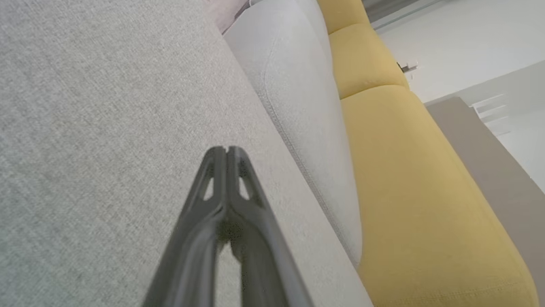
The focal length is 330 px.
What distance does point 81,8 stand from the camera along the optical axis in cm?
17.1

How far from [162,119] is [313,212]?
0.271m

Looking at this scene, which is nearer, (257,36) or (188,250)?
(188,250)

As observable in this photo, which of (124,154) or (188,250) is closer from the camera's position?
(188,250)

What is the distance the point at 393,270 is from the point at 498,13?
91.07 inches

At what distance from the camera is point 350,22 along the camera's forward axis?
2.667 meters

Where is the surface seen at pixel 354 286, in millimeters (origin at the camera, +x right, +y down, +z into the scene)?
(111, 184, 489)

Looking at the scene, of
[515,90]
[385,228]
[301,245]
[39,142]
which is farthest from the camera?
[515,90]

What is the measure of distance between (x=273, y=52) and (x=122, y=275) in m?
0.683

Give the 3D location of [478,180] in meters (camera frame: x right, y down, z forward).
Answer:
(0.783, 0.102, 1.389)

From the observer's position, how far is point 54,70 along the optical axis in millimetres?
142

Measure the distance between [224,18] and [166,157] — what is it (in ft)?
4.997

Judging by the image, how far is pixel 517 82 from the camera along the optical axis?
1.835 m

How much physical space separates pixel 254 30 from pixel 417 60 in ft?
5.922

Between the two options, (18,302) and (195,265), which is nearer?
(195,265)

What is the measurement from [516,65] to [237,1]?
151.9 cm

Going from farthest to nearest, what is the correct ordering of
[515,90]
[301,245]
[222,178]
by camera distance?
[515,90], [301,245], [222,178]

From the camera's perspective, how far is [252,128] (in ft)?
1.120

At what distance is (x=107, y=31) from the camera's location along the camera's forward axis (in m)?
0.184

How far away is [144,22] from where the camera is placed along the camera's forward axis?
0.224 meters

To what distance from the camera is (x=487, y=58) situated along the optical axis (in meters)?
2.013

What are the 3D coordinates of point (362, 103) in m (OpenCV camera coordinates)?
(0.411, -0.236, 1.604)

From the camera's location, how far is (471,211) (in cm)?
93.7
